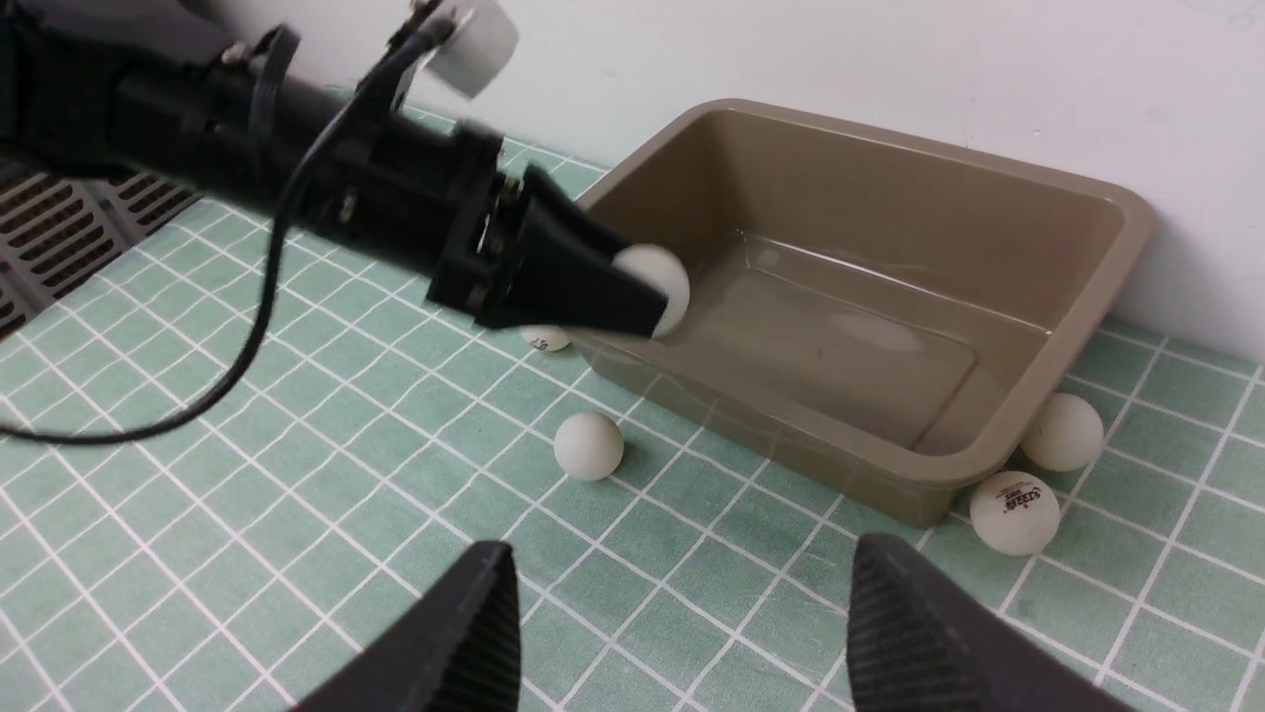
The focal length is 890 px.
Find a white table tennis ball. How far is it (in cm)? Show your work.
Location: (1012, 500)
Edges: (1014, 471), (1014, 555)
Size in pixels = 555 - 471 = 84 px
Physical size: about 4.0 cm
Distance from the camera = focal length * physical size / size in pixels = 890 * 4.0 / 84 = 42.4 cm
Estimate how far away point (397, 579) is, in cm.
50.2
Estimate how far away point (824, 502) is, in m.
0.484
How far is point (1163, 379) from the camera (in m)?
0.501
